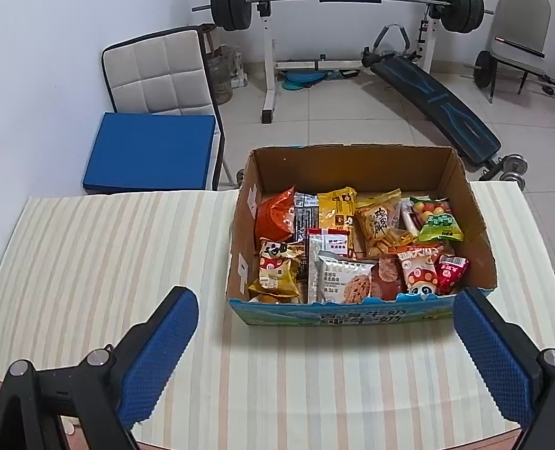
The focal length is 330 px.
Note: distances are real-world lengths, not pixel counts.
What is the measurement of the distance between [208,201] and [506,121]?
195.8 cm

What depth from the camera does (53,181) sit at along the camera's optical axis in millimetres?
770

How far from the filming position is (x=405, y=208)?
1.575 feet

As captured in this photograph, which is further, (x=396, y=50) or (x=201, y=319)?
(x=396, y=50)

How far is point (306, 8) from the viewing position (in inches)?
64.44

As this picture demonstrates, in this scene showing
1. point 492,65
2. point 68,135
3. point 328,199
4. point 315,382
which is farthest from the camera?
point 492,65

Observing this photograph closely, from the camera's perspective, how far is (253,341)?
0.439 metres

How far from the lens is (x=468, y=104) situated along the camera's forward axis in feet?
5.675

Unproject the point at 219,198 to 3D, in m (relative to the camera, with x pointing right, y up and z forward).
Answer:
(-0.106, 0.047, 0.591)

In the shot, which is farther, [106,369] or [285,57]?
[285,57]

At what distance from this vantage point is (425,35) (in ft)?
5.011

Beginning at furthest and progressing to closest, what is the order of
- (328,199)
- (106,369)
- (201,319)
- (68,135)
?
(68,135), (328,199), (201,319), (106,369)

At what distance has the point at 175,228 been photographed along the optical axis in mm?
565

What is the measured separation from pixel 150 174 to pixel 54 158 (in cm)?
31.1

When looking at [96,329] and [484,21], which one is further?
[484,21]

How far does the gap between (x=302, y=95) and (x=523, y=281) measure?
5.812 ft

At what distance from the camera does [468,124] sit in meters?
1.431

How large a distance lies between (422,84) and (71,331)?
6.165 ft

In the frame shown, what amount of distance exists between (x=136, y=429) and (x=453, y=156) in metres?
0.638

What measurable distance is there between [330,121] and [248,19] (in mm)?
740

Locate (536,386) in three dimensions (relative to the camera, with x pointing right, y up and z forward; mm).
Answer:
(64, -45, 57)

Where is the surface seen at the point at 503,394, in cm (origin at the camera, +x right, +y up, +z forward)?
(6.3, -5.3, 6.8)

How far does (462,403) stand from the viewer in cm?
34.2
